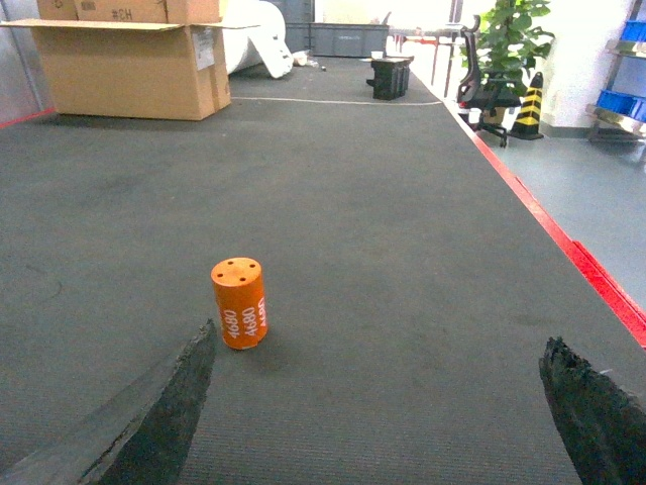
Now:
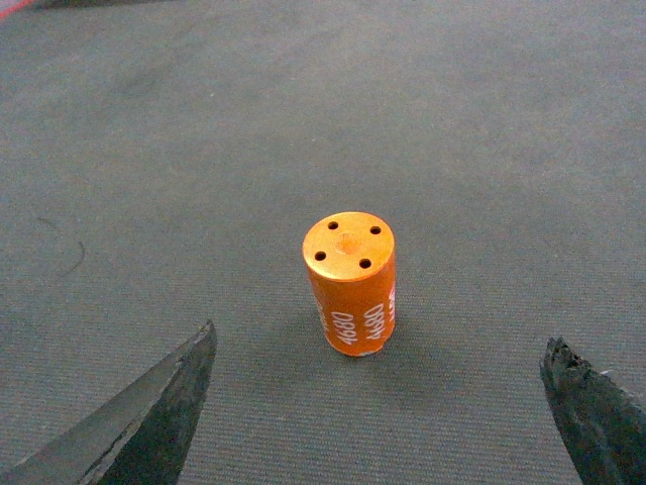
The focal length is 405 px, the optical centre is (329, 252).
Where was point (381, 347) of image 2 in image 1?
[255, 344]
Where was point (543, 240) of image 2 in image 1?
[367, 295]
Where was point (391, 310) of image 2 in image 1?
[261, 317]
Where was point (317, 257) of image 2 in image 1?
[218, 275]
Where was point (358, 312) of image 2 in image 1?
[239, 310]
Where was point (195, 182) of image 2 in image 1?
[151, 251]
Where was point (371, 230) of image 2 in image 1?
[250, 265]
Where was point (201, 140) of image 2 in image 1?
[159, 226]
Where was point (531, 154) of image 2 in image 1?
[376, 249]
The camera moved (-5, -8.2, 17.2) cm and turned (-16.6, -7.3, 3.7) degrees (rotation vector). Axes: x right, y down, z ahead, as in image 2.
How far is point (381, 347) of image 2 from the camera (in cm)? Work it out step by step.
Same point in image 1: (255, 344)
Lens distortion: small
Corrected for the turn = (255, 344) rotated by (16.6, 7.3, -3.7) degrees = (311, 227)
Disparity in y = 227 - 347 = -120 px
Pixels from centre = 227 - 252 = -25 px
Depth = (focal length * move down - pixels from centre * move ahead) / disparity = (405 * (-8.2) - (-25) * 17.2) / (-120) = (-3321 - (-430)) / (-120) = -2891 / (-120) = 24.1 cm
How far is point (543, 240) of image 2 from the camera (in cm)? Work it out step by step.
Same point in image 1: (367, 295)
Lens distortion: small
Corrected for the turn = (367, 295) rotated by (16.6, 7.3, -3.7) degrees = (420, 172)
Disparity in x = 420 - 543 = -123 px
Pixels from centre = 420 - 329 = 91 px
Depth = (focal length * move right - pixels from centre * move ahead) / disparity = (405 * (-5) - 91 * 17.2) / (-123) = (-2025 - 1565.2) / (-123) = -3590.2 / (-123) = 29.2 cm
